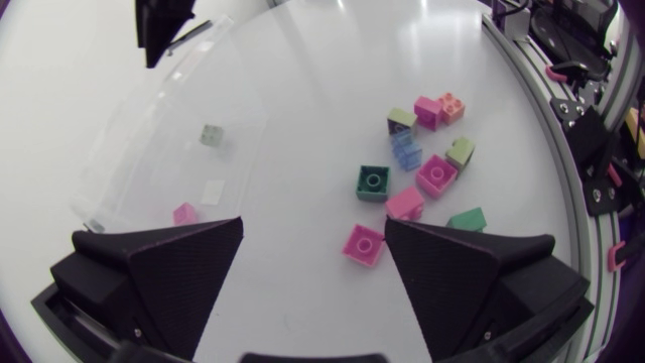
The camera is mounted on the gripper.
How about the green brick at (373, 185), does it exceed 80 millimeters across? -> no
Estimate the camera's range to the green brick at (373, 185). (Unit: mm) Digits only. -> 232
